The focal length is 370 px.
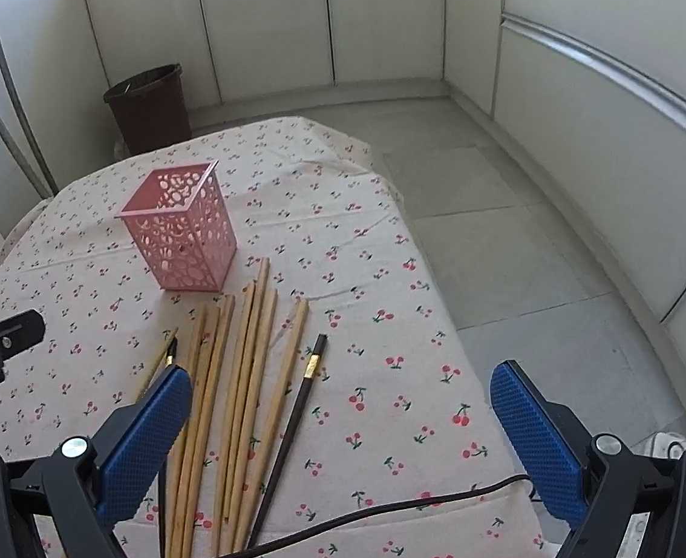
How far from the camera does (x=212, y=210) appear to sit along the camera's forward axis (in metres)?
0.323

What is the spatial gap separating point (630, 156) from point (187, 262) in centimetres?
68.0

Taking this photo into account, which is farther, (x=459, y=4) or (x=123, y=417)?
(x=459, y=4)

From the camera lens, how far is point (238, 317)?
1.063 ft

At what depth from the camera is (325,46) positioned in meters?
1.079

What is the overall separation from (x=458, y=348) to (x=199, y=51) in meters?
1.229

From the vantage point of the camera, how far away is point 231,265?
37.0 centimetres

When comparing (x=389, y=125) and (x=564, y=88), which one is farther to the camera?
(x=389, y=125)

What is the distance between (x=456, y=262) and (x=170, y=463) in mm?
617

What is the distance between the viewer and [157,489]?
0.219m

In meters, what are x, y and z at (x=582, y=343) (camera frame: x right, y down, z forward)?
(0.423, 0.118, 0.556)

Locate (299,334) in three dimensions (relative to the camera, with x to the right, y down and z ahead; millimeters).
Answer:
(-36, 46, 305)

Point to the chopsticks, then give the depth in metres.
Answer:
(239, 410), 0.259 metres

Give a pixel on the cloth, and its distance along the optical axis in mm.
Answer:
[409,349], 290 mm

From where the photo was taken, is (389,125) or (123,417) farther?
(389,125)

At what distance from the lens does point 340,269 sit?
0.355 meters

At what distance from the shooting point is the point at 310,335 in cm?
30.9

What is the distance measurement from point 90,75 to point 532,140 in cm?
134.3

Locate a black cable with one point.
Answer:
[345,521]

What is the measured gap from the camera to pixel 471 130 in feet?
3.586

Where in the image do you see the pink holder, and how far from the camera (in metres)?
(179, 234), 0.295 metres
